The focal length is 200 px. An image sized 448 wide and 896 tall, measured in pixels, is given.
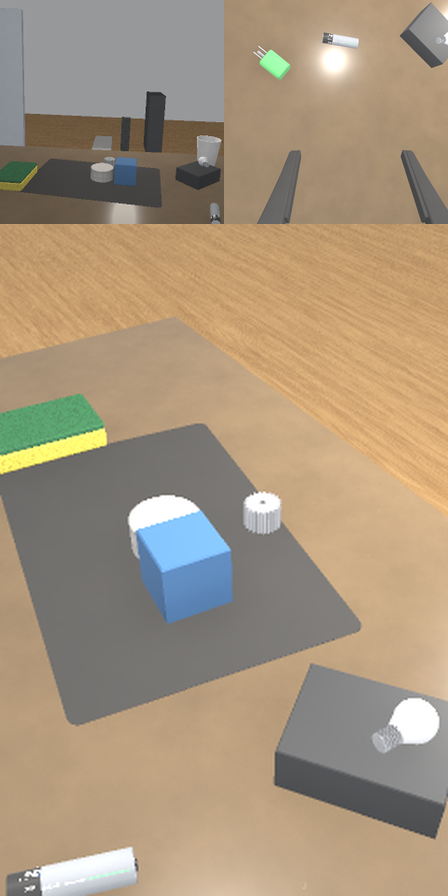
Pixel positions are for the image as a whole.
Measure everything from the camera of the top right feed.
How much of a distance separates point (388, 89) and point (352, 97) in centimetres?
7.5

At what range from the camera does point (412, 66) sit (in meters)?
0.394

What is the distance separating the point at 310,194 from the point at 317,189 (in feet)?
0.053

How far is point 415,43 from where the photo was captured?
0.374 metres

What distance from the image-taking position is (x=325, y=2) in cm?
36.7

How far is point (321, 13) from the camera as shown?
14.41 inches

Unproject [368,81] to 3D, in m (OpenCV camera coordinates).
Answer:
(0.062, -0.058, 0.380)

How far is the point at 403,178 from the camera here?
39.3cm

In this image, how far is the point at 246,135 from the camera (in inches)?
13.66

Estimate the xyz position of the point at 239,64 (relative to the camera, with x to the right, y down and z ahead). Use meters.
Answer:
(-0.167, -0.083, 0.345)

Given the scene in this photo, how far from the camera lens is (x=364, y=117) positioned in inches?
14.94

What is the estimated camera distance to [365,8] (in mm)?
379

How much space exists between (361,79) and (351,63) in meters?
0.037

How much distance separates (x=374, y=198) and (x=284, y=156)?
0.628 feet

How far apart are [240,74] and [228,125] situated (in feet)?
0.296

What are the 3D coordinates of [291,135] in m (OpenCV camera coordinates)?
(-0.081, 0.042, 0.359)

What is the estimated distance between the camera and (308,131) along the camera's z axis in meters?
0.364
